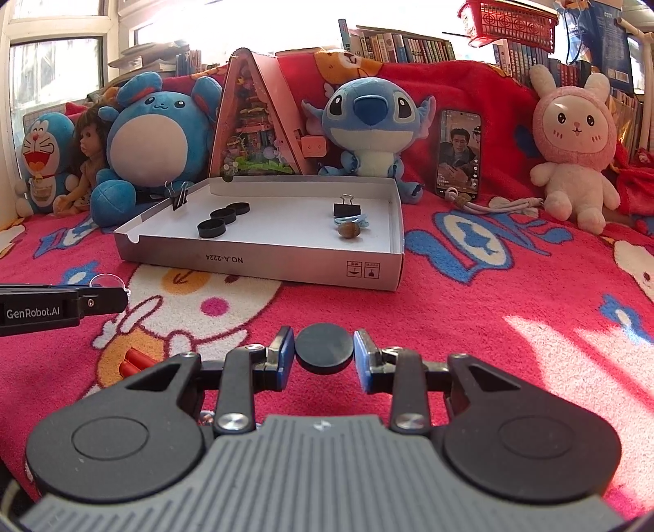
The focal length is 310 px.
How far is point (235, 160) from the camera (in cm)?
47.7
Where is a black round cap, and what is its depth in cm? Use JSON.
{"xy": [323, 346], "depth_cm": 13.3}
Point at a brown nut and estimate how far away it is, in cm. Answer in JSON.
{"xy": [348, 229], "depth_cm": 32.8}
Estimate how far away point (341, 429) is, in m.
0.055
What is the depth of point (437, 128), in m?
0.473
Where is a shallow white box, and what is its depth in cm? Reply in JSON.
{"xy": [280, 211], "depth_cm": 40.8}
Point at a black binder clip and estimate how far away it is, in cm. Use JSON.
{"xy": [343, 209], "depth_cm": 37.8}
